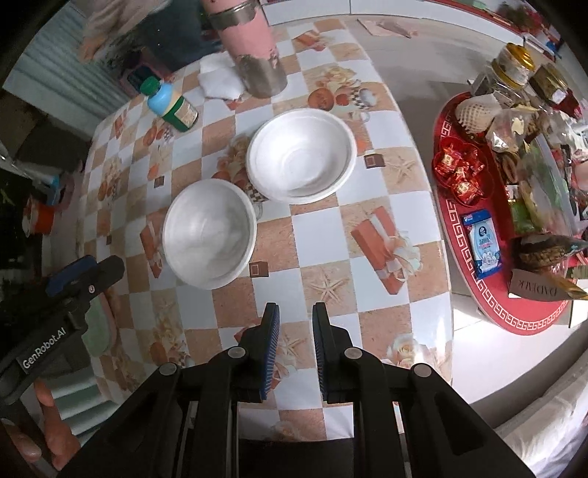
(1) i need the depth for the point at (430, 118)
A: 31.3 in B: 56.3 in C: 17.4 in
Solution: A: 31.3 in
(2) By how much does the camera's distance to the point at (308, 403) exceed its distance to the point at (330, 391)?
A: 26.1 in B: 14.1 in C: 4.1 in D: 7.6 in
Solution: D: 7.6 in
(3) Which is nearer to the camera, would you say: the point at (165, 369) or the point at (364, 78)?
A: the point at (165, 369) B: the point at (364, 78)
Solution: A: the point at (165, 369)
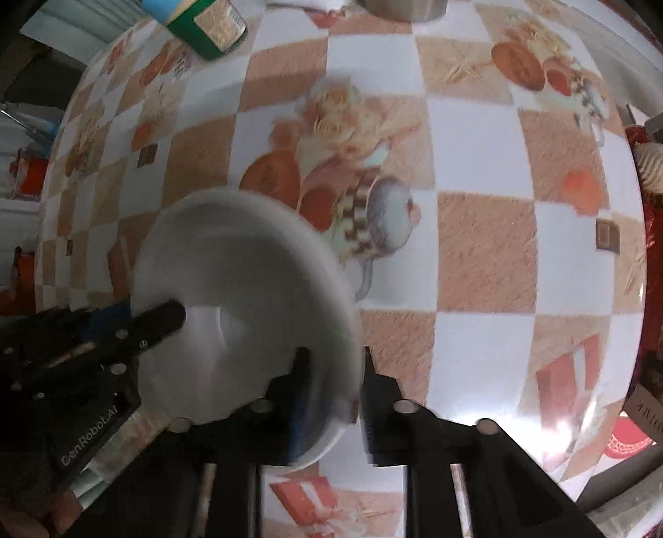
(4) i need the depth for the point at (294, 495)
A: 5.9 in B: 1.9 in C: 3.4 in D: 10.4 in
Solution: A: 5.9 in
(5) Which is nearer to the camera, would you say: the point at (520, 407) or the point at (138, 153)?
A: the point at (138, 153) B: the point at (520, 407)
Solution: B: the point at (520, 407)
